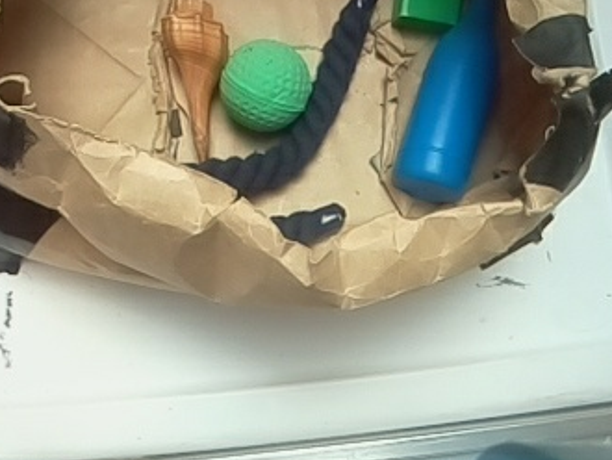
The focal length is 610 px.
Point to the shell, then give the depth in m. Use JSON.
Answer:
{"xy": [188, 49], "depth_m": 0.271}

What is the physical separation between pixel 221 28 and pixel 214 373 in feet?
0.516

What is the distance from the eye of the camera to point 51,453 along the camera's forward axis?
262 mm

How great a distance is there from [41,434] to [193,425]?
0.235 feet

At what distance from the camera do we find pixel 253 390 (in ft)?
0.916

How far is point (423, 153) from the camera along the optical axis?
28.0 centimetres

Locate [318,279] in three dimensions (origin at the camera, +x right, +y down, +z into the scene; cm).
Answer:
(0.4, 1.4, 17.9)

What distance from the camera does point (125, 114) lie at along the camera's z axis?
0.293 m

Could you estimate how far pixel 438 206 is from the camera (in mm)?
294

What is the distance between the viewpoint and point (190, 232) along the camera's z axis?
17.5cm

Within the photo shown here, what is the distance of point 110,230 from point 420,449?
18.3cm

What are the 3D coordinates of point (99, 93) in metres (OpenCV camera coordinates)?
(-0.100, -0.067, 0.293)

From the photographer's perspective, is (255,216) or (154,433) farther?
(154,433)

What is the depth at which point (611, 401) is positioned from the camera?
0.989 feet

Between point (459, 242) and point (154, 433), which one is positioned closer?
point (459, 242)

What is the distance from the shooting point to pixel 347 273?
0.595 ft

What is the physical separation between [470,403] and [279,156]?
0.145 meters

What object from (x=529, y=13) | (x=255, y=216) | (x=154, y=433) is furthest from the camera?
(x=154, y=433)
